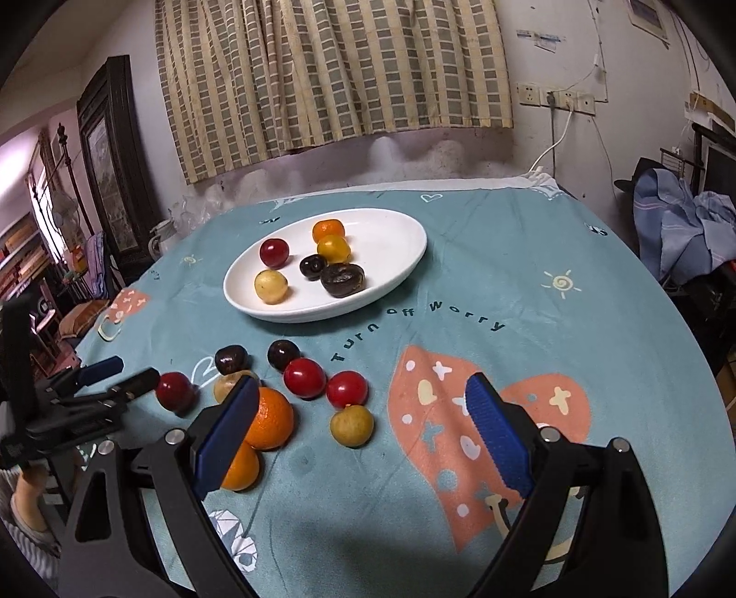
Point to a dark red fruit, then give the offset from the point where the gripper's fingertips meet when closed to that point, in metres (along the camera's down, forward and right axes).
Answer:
(174, 390), offset (0.044, 0.071, -0.170)

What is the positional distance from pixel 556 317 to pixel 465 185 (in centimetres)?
42.2

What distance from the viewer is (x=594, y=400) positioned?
0.453 ft

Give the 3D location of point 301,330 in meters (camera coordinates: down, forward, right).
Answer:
(0.029, 0.276, -0.062)

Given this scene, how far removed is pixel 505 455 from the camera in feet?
0.23

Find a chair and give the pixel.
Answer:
(698, 149)

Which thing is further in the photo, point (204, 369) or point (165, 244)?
point (165, 244)

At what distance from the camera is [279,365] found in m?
0.23

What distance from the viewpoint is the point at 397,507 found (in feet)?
0.43

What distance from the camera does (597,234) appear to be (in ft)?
0.96

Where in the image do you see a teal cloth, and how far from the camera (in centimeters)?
(506, 257), 29.7 centimeters

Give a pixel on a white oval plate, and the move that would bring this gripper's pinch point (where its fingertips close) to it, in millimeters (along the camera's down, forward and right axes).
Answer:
[395, 275], offset (-59, 131, 28)

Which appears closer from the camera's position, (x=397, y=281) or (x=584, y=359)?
(x=584, y=359)

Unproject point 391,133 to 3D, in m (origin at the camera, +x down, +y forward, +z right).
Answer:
(-0.637, 0.942, 0.103)

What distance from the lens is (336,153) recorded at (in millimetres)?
1033

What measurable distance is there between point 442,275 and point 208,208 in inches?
51.91

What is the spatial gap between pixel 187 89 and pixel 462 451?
1.53 metres

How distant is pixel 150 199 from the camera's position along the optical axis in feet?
4.01

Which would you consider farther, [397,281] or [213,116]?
[213,116]

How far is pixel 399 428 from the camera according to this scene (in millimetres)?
174

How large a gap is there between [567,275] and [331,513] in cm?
30.2
